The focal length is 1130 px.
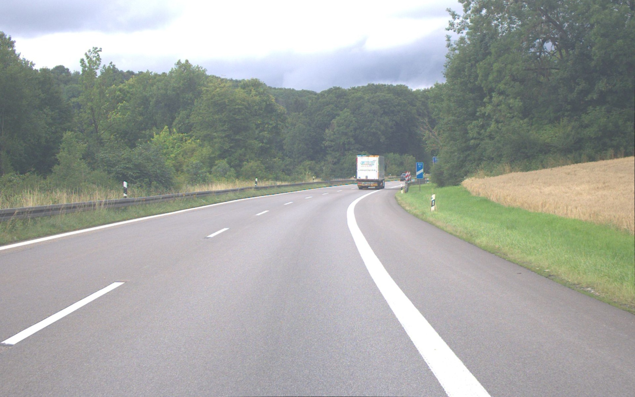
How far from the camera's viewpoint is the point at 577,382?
866 cm

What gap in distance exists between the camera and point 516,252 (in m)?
23.0

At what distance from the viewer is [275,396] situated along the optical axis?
7.99 metres

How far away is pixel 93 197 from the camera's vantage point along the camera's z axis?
1559 inches

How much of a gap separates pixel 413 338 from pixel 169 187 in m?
50.5

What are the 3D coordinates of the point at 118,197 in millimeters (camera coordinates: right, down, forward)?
(-7663, 119, 44191)

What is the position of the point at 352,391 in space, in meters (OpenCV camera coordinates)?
(0.27, 1.43, 8.29)

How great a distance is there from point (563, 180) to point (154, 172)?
2253 cm

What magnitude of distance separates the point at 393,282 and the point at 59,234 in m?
14.1

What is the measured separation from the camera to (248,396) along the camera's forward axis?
804 cm

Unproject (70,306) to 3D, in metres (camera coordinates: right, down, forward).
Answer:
(-2.84, 1.30, 13.17)

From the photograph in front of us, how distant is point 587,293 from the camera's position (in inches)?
614

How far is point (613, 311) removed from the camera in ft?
43.9

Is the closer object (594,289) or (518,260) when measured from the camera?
(594,289)

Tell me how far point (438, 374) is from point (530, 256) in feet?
42.5

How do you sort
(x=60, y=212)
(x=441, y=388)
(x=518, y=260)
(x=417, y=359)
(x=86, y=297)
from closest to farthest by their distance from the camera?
(x=441, y=388)
(x=417, y=359)
(x=86, y=297)
(x=518, y=260)
(x=60, y=212)

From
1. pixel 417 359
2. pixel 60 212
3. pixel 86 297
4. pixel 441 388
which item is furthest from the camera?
pixel 60 212

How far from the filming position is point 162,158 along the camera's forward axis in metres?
62.4

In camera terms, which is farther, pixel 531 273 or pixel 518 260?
pixel 518 260

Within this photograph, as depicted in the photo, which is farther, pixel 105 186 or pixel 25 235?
pixel 105 186

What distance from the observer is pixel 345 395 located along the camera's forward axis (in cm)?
811

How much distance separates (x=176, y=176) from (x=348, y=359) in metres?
52.8

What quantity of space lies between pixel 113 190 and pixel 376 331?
116 feet
